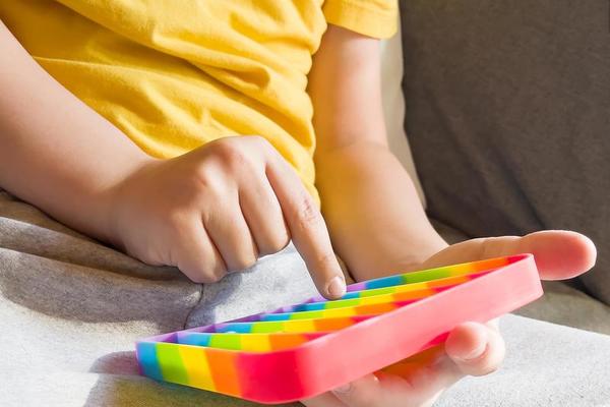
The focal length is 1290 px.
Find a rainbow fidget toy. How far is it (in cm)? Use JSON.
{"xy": [338, 331], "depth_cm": 41.0}
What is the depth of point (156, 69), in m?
0.59
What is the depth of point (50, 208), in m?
0.53
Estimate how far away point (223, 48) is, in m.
0.60
